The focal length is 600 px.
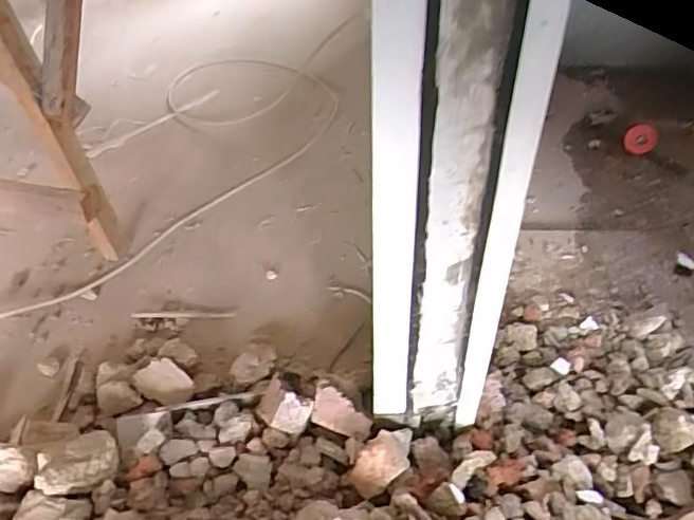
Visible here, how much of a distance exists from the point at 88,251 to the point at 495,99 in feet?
3.481

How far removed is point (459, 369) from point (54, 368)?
749 mm

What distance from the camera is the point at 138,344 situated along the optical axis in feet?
3.646

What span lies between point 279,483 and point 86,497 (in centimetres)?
27.2

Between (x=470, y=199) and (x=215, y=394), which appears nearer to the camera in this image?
(x=470, y=199)

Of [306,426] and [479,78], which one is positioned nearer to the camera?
[479,78]

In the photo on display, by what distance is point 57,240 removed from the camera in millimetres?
1338

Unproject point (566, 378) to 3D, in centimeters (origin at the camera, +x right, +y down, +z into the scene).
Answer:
(37.5, 20.4, 102.2)

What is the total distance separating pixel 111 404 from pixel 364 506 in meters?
0.473

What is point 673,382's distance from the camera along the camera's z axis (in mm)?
1003

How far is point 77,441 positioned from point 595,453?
79.2cm

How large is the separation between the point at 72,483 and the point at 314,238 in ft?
2.208

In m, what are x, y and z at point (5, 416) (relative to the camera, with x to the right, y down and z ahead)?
(-0.610, 0.281, 1.068)

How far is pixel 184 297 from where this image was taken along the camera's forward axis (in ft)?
3.998

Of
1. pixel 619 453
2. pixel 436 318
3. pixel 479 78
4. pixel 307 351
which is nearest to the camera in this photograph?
pixel 479 78

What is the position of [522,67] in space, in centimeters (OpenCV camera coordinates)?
(14.5, -16.0, 49.6)

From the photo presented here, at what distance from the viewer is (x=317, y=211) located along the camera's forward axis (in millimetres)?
1383

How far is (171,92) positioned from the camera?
1818 mm

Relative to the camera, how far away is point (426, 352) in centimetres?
78.5

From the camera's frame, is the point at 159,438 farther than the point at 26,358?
No

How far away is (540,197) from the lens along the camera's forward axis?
1.432 m

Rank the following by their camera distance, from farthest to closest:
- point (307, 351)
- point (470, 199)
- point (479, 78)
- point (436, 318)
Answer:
point (307, 351), point (436, 318), point (470, 199), point (479, 78)

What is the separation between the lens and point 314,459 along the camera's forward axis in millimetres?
887
